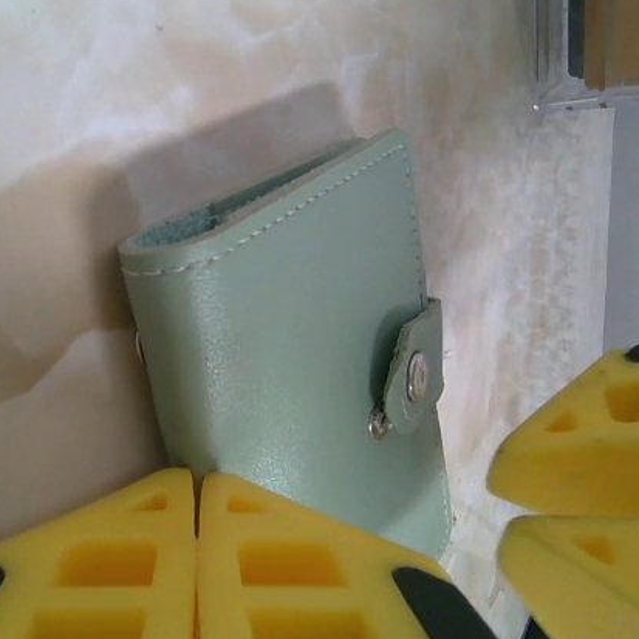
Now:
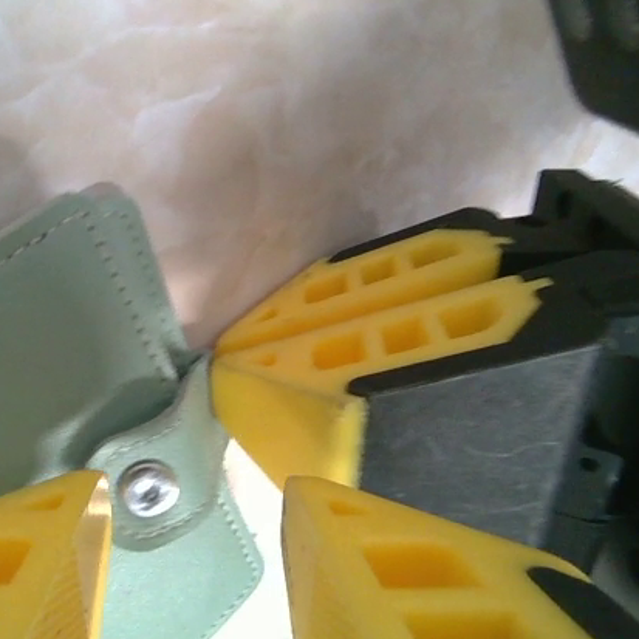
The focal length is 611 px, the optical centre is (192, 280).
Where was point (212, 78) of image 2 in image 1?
[375, 43]
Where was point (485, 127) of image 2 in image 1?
[491, 128]
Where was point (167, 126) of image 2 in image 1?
[355, 74]
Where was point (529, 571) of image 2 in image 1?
on the gripper
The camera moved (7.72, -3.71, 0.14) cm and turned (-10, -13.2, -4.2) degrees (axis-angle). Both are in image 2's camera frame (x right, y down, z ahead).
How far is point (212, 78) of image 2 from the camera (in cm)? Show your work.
Same point in image 1: (375, 43)
Lens distortion: small
Without the rotation = (375, 43) rotated by (10, 13.2, 4.2) degrees = (596, -104)
Parallax in x = 596 − 212 = 384 px
Pixels from centre = 596 − 192 = 404 px
Depth = (focal length × move right − pixels from centre × move ahead) / parallax = (611 × 7.72 − 404 × 0.14) / 384 = (4716.92 − 56.56) / 384 = 4660.36 / 384 = 12.1 cm
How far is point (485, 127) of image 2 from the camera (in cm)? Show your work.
Same point in image 1: (491, 128)
Lens distortion: small
Without the rotation = (491, 128) rotated by (10, 13.2, 4.2) degrees = (739, 5)
Parallax in x = 739 − 485 = 254 px
Pixels from centre = 739 − 192 = 547 px
Depth = (focal length × move right − pixels from centre × move ahead) / parallax = (611 × 7.72 − 547 × 0.14) / 254 = (4716.92 − 76.58) / 254 = 4640.34 / 254 = 18.3 cm
